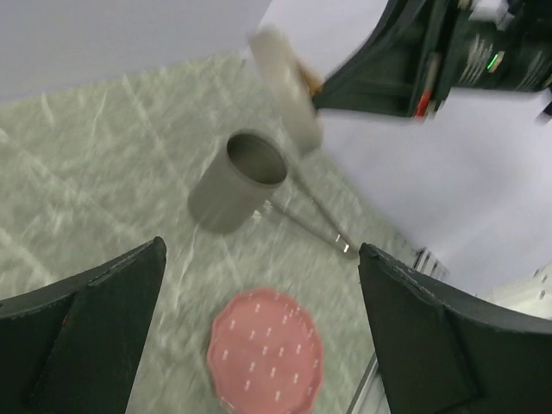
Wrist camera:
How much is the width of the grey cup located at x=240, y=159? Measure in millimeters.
about 96 millimeters

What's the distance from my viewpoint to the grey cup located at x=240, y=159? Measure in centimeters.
about 54.9 centimeters

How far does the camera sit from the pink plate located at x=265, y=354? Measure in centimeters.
about 50.6 centimeters

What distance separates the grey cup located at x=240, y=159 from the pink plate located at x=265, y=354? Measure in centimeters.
about 30.5 centimeters

